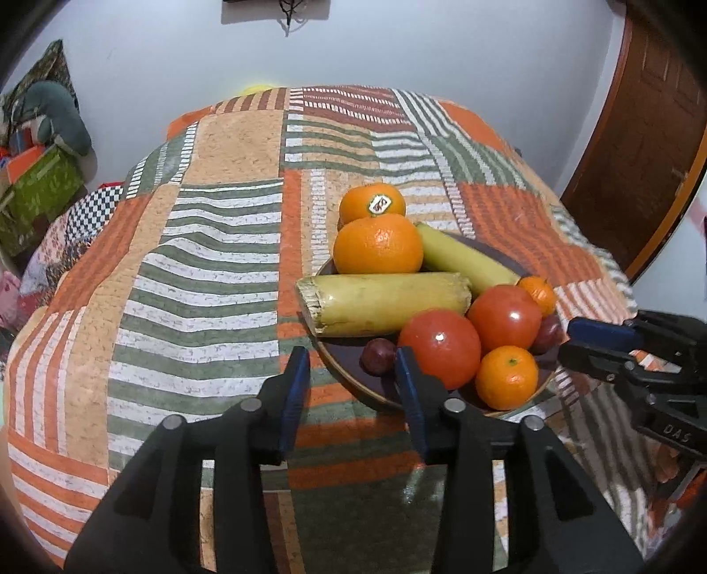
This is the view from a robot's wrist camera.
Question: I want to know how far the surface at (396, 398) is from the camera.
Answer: 13.0 centimeters.

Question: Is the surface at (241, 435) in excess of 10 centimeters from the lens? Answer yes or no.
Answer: No.

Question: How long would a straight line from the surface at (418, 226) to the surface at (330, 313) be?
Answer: 13.2 centimeters.

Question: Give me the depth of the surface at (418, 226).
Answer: 23.3 centimeters.

